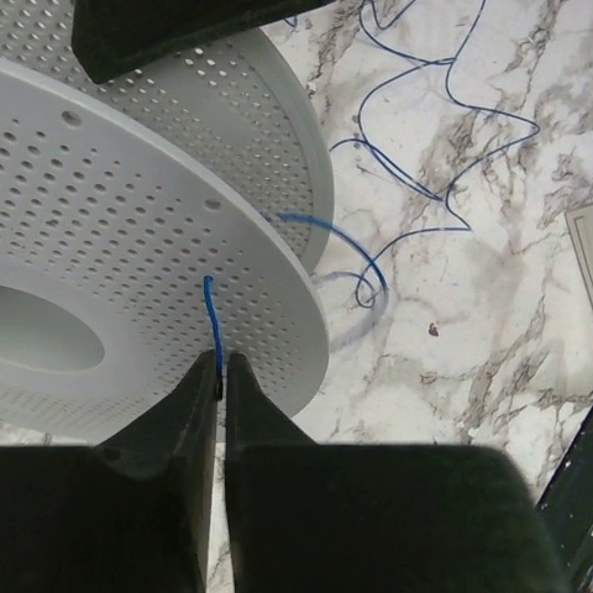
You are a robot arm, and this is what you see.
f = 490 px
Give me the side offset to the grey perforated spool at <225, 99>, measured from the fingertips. 0.001 m to the right
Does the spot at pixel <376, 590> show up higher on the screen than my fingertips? no
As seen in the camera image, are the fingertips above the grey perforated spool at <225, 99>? no
